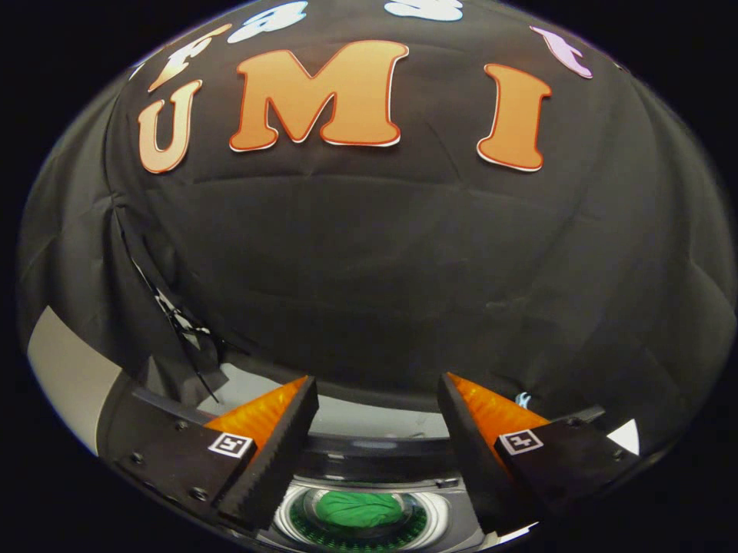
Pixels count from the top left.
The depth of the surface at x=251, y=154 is 0.464 m.
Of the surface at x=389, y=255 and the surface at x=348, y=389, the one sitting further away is the surface at x=348, y=389.
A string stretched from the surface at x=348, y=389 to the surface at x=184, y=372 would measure 0.790 m.
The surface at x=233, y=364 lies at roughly 1.094 m from the camera.
